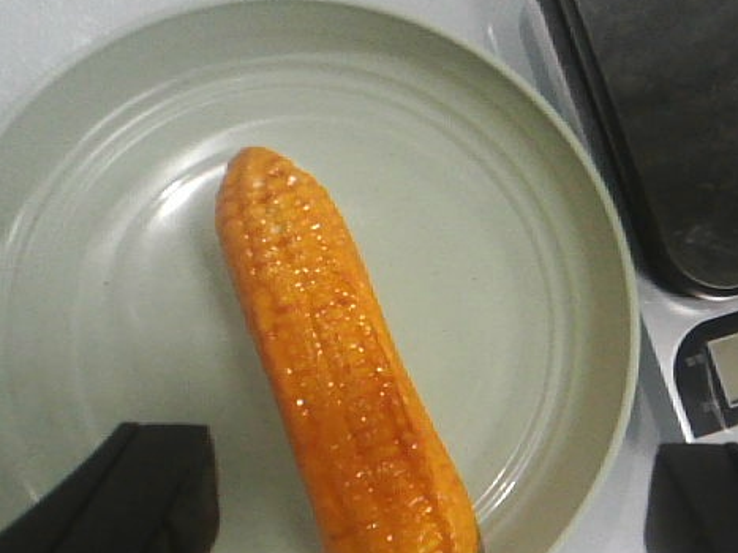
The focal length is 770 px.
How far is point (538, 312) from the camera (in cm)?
25.1
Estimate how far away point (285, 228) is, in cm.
21.5
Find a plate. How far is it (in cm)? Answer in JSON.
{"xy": [89, 318], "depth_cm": 23.1}
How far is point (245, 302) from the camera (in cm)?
21.4
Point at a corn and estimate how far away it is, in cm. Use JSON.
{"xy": [387, 493], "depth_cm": 20.0}
